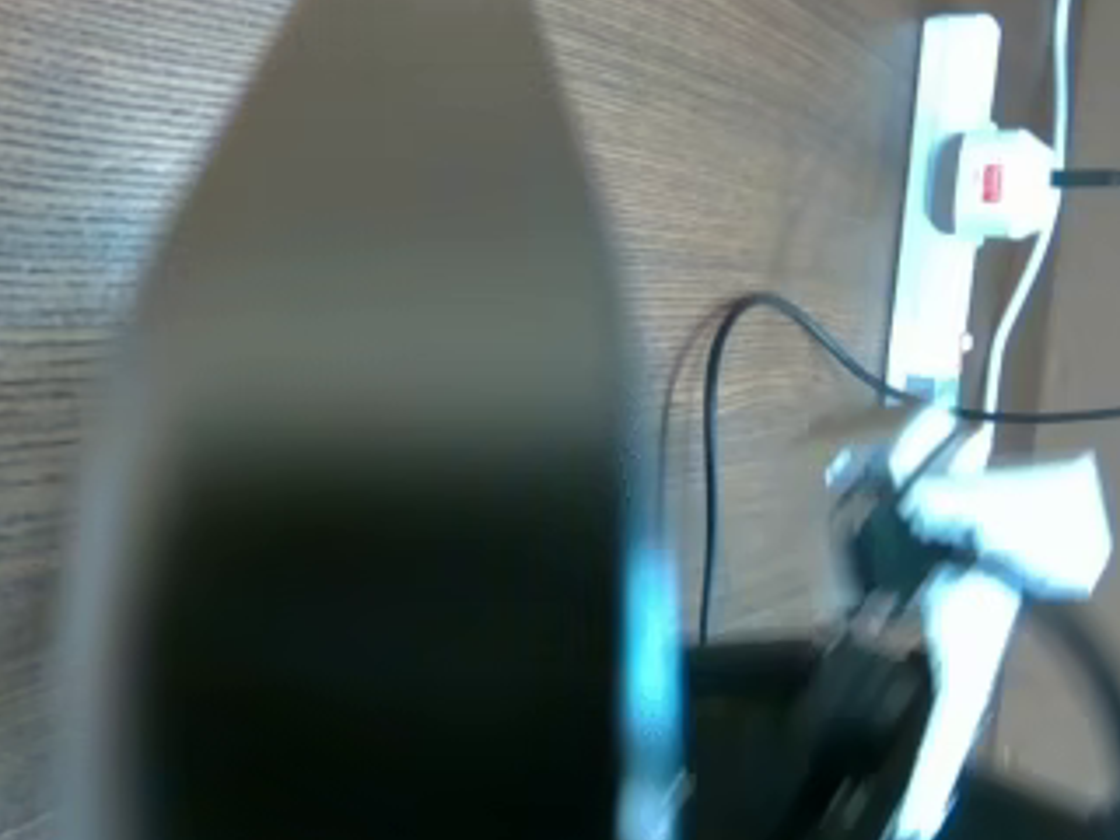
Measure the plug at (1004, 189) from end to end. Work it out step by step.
Physical size ≈ 4.7 cm
Endpoints: (1004, 131), (1004, 236)
Size in pixels = 236 - 131 = 105 px
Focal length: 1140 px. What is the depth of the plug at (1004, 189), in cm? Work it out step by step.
Distance = focal length · physical size / size in pixels = 1140 · 4.7 / 105 = 51.0 cm
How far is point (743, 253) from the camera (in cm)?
40.5
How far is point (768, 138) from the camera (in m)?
0.409
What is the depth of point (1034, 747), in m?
0.885
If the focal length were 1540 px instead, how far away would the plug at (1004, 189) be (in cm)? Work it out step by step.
Distance = focal length · physical size / size in pixels = 1540 · 4.7 / 105 = 68.9 cm
